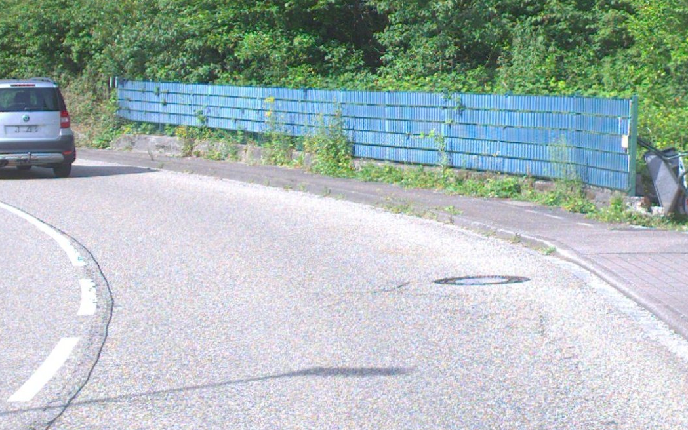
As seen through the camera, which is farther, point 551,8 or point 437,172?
point 551,8

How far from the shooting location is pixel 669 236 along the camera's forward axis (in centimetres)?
2192

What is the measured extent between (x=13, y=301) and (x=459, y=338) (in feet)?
14.9

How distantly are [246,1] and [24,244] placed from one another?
19.1 metres

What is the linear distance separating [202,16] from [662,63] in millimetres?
11053

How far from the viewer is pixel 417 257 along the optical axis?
68.8ft

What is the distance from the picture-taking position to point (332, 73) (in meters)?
41.8

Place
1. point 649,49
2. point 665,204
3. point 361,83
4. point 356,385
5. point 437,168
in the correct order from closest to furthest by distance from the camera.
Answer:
point 356,385 < point 665,204 < point 437,168 < point 649,49 < point 361,83

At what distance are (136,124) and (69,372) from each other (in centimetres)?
3289

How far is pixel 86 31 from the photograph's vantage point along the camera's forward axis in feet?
166

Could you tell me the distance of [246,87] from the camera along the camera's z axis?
41.1 meters

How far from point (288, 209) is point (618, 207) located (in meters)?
4.76

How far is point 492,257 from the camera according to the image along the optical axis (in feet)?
68.2

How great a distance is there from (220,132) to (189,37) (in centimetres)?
283

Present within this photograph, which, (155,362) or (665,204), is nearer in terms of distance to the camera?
(155,362)

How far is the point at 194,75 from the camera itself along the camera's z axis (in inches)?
1734

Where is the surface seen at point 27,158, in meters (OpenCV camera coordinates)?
(-5.08, -0.89, 36.21)

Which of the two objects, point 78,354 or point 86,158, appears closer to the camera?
point 78,354

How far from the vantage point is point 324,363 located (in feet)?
42.7

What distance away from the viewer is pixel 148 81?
4534cm

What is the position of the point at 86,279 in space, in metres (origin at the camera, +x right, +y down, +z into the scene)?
(-2.18, 0.54, 19.13)

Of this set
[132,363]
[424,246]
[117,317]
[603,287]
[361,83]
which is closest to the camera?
[132,363]

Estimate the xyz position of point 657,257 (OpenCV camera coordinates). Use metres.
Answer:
(2.81, 0.38, 20.07)
